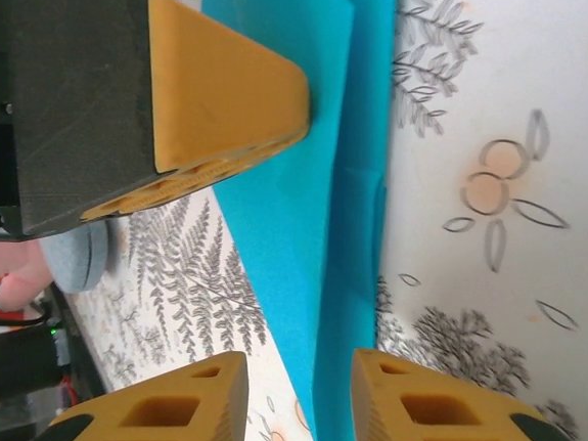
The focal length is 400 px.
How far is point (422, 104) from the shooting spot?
0.095 meters

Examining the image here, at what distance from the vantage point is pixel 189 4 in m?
0.175

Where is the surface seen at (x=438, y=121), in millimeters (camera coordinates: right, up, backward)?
(33, 23, -93)

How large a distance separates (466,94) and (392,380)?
6.2 centimetres

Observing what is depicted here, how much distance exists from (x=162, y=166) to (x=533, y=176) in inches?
2.93

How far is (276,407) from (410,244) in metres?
0.089

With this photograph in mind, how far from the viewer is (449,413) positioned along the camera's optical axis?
7.2 cm

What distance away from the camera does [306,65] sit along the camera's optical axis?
11.4cm

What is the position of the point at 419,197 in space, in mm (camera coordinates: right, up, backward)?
(31, 5, -98)

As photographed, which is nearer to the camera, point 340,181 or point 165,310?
point 340,181

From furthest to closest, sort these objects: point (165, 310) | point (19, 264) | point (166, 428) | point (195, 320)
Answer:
point (19, 264), point (165, 310), point (195, 320), point (166, 428)

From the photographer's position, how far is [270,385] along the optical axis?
0.153m

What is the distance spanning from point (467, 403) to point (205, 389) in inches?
1.80

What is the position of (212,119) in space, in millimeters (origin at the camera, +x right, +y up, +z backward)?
(-17, 22, -86)

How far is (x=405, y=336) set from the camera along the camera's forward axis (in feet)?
0.342

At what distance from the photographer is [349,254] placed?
113 mm

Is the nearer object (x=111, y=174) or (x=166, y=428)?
(x=166, y=428)

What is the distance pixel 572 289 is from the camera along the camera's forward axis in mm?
75

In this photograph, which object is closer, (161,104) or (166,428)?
(166,428)

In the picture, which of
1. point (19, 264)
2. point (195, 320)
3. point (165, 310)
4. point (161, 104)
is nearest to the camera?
point (161, 104)

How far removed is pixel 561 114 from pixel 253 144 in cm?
6.2

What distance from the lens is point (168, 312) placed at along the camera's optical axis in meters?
0.221

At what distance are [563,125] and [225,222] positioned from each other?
0.116 meters
